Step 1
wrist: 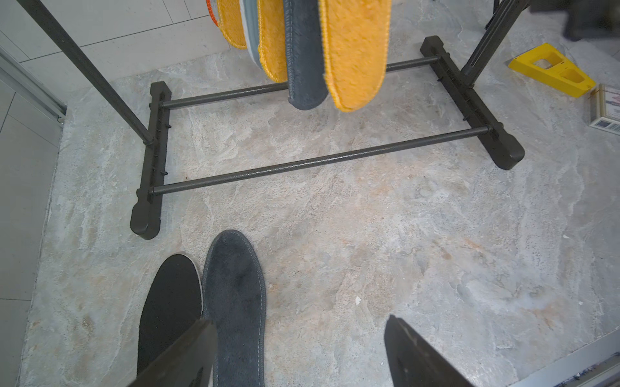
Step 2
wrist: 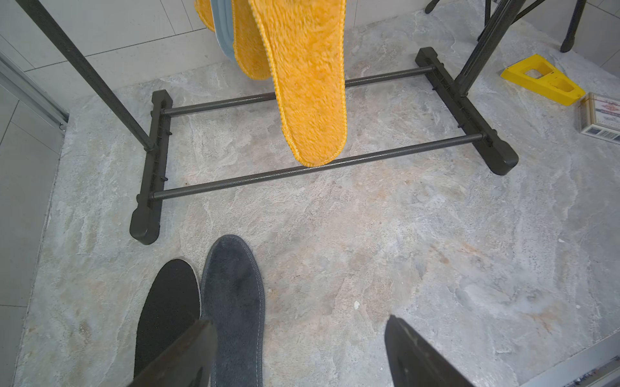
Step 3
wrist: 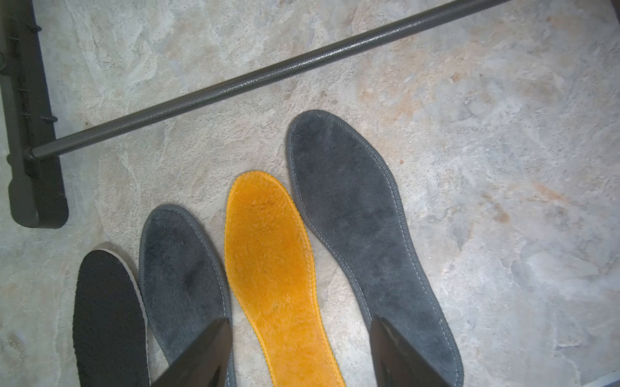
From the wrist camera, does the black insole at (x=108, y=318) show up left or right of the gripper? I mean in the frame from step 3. Left
